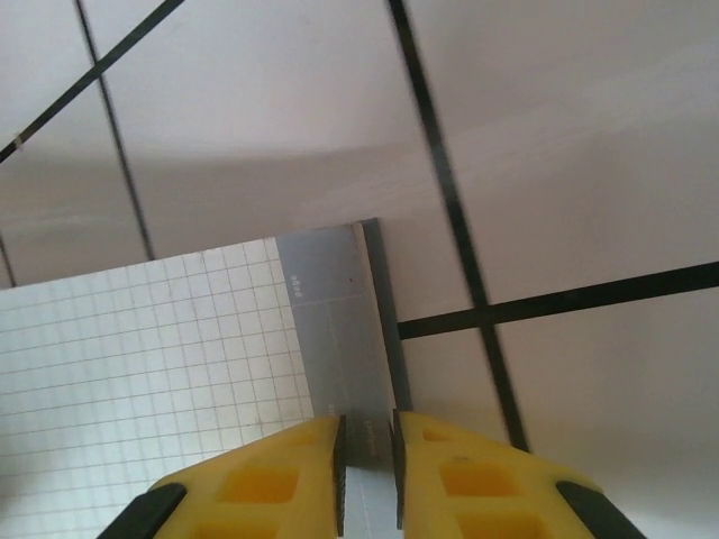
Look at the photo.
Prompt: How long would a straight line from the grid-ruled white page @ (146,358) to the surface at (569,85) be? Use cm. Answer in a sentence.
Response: They're about 12.2 centimetres apart.

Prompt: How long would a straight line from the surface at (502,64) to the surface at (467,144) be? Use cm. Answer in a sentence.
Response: They're about 1.5 centimetres apart.

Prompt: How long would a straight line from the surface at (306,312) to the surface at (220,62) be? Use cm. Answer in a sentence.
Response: They're about 7.0 centimetres apart.

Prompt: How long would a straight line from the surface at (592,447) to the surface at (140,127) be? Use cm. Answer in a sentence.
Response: They're about 14.6 centimetres apart.

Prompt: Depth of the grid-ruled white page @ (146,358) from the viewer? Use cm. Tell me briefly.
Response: Depth: 12.4 centimetres.

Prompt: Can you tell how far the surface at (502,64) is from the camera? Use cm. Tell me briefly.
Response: About 8.2 centimetres.

